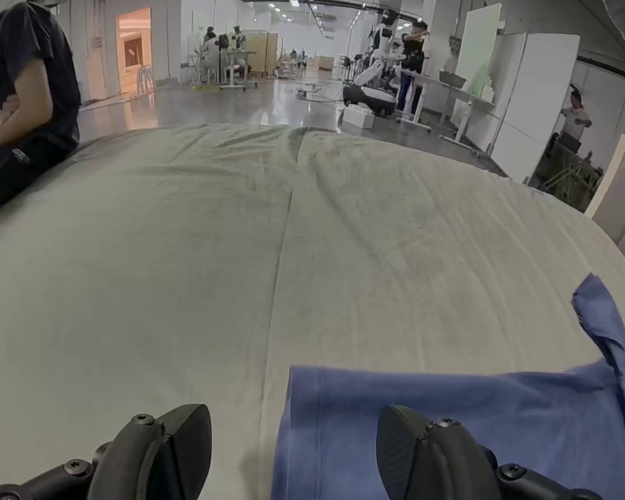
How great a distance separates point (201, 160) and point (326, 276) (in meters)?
0.290

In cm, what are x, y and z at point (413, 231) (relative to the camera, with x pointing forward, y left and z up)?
(28.8, -11.4, 2.3)

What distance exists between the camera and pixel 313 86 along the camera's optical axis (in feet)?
14.941

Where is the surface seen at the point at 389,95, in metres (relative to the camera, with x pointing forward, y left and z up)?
(3.126, -1.030, 2.074)

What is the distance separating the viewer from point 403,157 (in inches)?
19.39

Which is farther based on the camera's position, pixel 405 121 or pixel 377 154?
pixel 405 121

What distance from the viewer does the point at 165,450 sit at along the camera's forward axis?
0.178 feet

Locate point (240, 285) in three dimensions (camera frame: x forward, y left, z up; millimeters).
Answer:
(196, 55, -27)

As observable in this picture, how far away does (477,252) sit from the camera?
0.920 feet

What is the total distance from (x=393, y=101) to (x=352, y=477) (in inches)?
150.82

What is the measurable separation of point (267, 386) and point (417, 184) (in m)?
0.369

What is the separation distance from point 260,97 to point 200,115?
1.248m

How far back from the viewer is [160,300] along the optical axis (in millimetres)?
173

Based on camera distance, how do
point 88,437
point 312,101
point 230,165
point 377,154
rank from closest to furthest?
point 88,437, point 230,165, point 377,154, point 312,101

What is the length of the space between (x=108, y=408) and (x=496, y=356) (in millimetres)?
283

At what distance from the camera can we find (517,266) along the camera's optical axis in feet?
0.910

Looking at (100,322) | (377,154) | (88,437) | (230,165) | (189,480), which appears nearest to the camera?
(189,480)

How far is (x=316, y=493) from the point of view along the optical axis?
9.3cm

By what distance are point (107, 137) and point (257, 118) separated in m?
2.455

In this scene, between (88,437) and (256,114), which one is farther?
(256,114)

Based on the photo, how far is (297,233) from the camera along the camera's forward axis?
9.98 inches

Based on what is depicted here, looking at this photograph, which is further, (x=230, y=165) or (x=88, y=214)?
(x=230, y=165)

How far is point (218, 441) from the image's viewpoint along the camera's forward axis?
0.355ft
